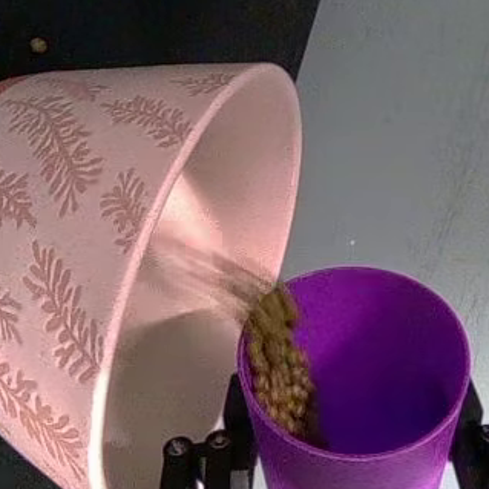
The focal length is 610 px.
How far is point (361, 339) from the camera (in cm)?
16.9
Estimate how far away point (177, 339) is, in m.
0.228
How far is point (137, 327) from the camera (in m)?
0.227
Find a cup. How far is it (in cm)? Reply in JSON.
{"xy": [57, 210], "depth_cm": 12.9}
